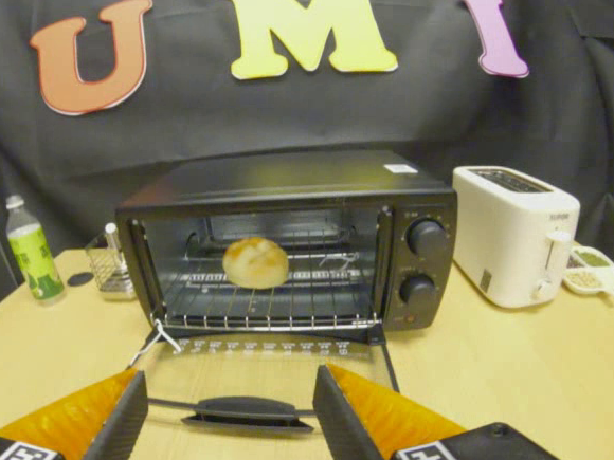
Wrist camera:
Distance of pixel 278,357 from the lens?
around 0.343 m
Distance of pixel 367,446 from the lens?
around 0.080 m
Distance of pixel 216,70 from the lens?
around 0.606 m
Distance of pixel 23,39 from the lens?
around 0.473 m
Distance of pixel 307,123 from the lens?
around 0.665 m
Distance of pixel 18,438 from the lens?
around 0.053 m
